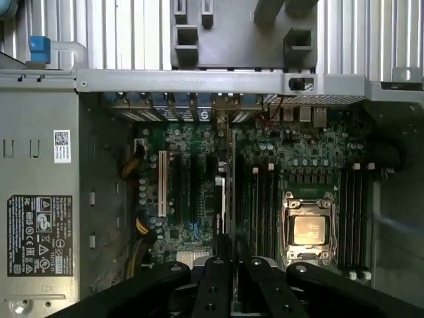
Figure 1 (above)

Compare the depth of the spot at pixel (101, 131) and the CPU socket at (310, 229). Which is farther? CPU socket at (310, 229)
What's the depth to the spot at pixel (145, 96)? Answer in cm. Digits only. 23
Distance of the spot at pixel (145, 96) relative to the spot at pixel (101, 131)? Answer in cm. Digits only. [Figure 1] 6
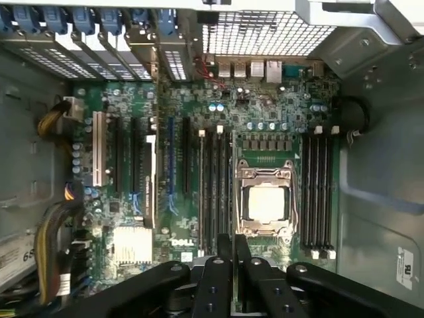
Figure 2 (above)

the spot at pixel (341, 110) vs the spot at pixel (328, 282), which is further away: spot at pixel (341, 110)
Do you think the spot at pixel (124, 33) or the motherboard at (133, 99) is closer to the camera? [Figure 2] spot at pixel (124, 33)
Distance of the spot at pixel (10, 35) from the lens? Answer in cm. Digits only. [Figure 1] 36
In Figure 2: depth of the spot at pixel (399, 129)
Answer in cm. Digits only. 22
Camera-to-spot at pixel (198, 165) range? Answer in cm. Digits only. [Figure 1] 35
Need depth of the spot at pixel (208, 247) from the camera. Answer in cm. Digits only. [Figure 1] 35
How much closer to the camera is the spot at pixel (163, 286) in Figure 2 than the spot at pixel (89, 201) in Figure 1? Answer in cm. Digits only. 13
